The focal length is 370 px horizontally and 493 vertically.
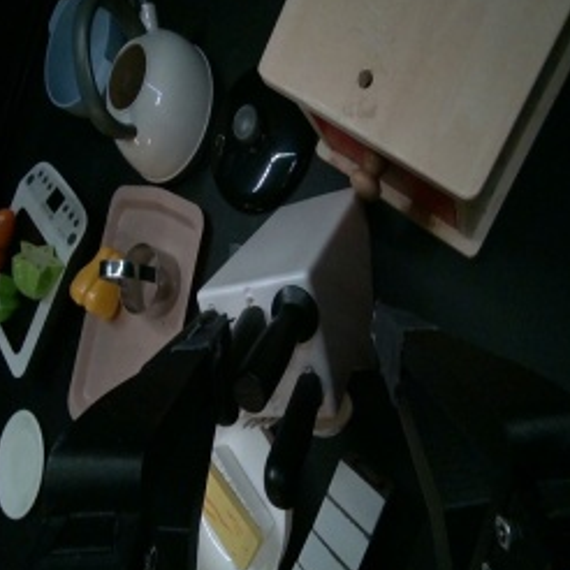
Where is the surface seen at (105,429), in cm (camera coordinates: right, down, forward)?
(-3.7, 2.3, 7.5)

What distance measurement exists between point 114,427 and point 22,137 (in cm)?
69.5

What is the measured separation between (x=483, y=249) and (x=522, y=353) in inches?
2.33

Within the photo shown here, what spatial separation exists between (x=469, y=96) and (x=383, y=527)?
222mm

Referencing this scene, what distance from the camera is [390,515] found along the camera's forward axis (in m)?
0.26

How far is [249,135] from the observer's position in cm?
34.5

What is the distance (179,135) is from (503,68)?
0.991 ft

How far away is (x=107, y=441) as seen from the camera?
72mm

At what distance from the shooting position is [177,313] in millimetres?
384

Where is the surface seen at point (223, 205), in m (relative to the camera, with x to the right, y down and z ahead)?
(-0.064, -0.062, 0.379)

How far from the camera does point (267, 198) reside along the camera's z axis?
34.5cm

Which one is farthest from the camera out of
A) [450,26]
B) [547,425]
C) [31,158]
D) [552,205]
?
[31,158]

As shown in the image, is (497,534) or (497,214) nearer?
(497,534)

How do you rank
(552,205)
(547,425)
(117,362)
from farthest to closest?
(117,362)
(552,205)
(547,425)

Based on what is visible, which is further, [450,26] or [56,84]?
[56,84]

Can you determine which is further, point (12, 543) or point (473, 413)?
point (12, 543)

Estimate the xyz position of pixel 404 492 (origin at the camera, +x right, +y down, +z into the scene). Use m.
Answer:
(0.086, 0.113, 0.262)

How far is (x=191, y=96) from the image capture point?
0.38m

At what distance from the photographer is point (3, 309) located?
18.21 inches

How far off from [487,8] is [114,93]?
14.08 inches

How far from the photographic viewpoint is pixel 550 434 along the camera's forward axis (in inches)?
2.80

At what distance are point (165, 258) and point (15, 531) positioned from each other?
359mm

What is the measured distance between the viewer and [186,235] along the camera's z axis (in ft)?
1.29
